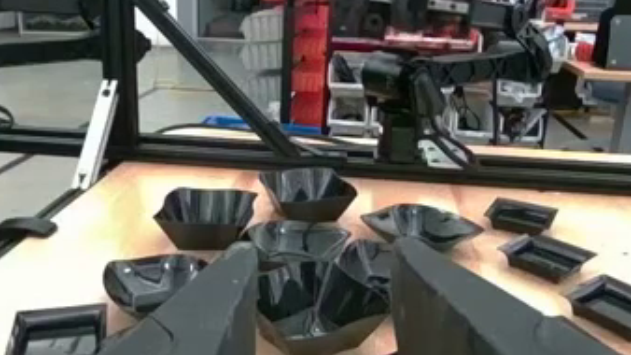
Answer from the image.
Depth-wise, how much farther is point <378, 174> than point <615, 309>? In mm, please.
Answer:
294 millimetres
I'd like to know which is nearer the camera: point <206, 316> or point <542, 258>.
Answer:
point <206, 316>
Nearer to camera: point <540, 116>, or point <290, 292>?
Answer:
point <290, 292>
Report the depth value at point <469, 200>. In mm, please.
Answer:
715 millimetres
Calculate the distance from point <469, 200> to point <542, 258>. In mm, please.
Answer:
172 millimetres
